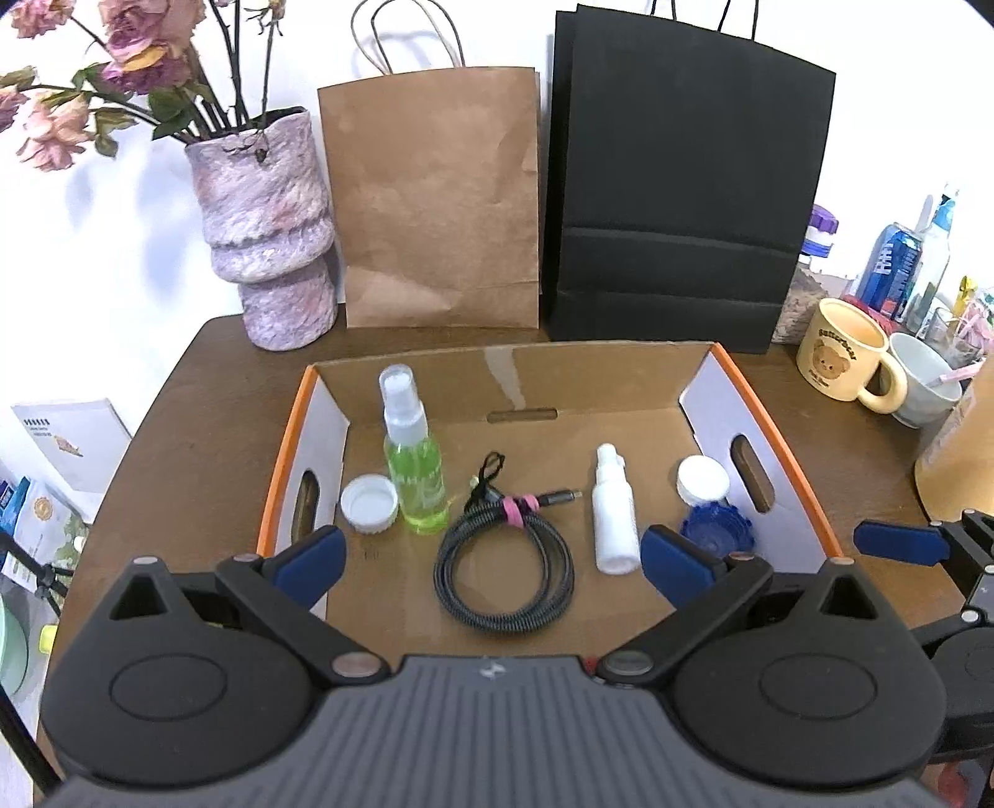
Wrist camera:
(1) Determine whether the green spray bottle is wider than 1.2 cm.
Solution: Yes
(2) How far back from the lens is the cardboard box near 543,405?
Solution: Around 38.5 cm.
